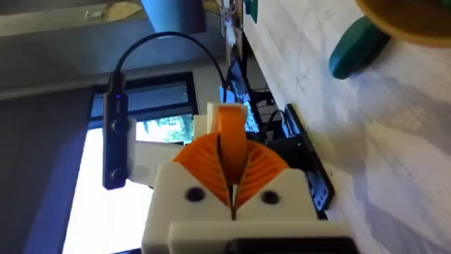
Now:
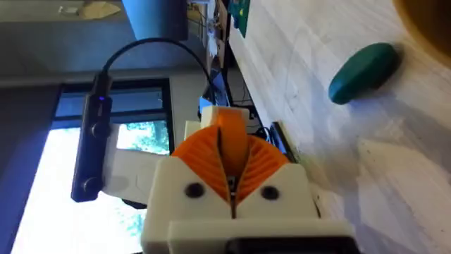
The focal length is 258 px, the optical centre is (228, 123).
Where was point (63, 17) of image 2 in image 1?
[89, 21]
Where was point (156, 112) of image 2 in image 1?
[182, 106]
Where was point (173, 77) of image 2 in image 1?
[196, 70]
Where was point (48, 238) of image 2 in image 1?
[95, 228]
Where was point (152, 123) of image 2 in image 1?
[181, 118]
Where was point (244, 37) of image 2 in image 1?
[255, 22]
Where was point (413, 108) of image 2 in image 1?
[406, 76]
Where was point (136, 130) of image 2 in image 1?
[166, 126]
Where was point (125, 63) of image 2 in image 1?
[149, 60]
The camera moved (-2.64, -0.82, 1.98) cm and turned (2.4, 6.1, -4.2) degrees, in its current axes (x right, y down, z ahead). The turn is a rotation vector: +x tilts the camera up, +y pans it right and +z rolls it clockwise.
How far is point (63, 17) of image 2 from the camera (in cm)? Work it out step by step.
Match in image 1: (89, 21)
Lens distortion: small
Corrected for the turn = (89, 21) rotated by (-2.4, -6.1, 4.2) degrees = (62, 16)
Shift in x = 62 - 63 = -1 px, too small to triangulate
Depth by eye ≈ 312.2 cm
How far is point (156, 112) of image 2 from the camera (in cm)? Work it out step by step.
Match in image 1: (182, 106)
Lens distortion: small
Corrected for the turn = (182, 106) rotated by (-2.4, -6.1, 4.2) degrees = (154, 112)
Shift in x = 154 - 156 = -2 px, too small to triangulate
Depth by eye ≈ 368.3 cm
